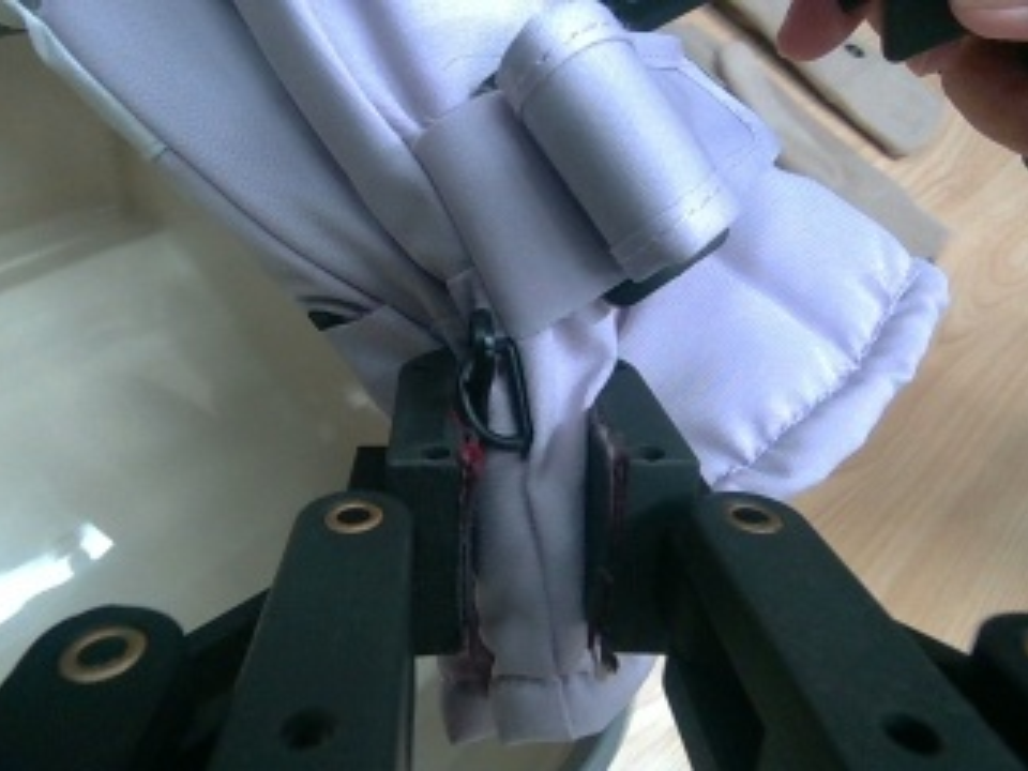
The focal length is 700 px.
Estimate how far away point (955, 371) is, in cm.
35.7
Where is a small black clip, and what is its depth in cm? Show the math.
Position in the image: (489, 345)
Edges: (479, 313), (501, 447)
Span in pixels = √((501 - 479)² + (447 - 313)²) = 136 px
Actual span ≈ 1.8 cm
Depth = focal length · actual span / span in pixels = 700 · 1.8 / 136 = 9.3 cm
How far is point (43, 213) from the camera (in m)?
0.267
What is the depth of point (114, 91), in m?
0.102
